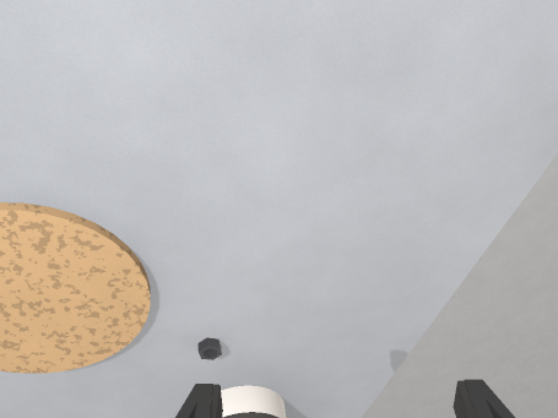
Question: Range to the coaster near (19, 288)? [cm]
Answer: Approx. 23.8 cm

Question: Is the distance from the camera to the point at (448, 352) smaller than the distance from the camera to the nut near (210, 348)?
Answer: No

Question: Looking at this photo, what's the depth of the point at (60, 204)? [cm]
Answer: Approx. 21.9 cm

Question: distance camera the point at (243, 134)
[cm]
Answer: Approx. 21.0 cm

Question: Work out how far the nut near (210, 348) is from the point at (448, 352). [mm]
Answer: Approx. 1667 mm

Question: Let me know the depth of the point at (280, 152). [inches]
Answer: Approx. 8.5 in

